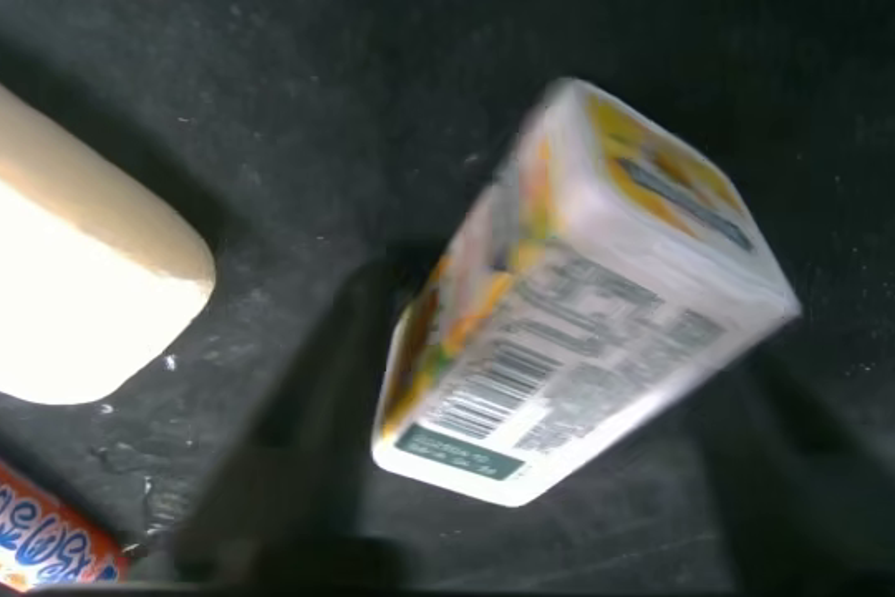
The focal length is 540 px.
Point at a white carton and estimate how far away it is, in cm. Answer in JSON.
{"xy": [575, 299], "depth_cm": 8.1}
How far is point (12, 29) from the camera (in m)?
0.090
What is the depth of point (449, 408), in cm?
9.9
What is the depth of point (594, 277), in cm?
7.8
